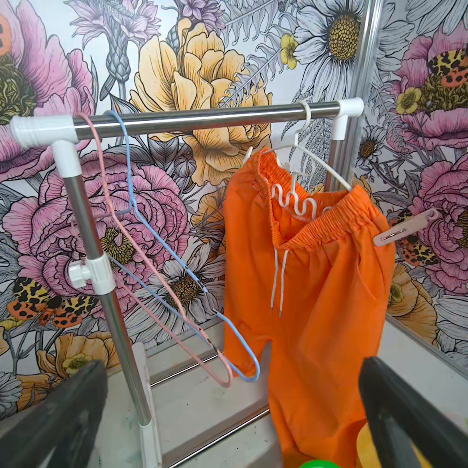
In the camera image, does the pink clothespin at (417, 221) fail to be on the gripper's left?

Yes

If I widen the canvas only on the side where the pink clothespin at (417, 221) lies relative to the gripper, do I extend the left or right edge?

Right

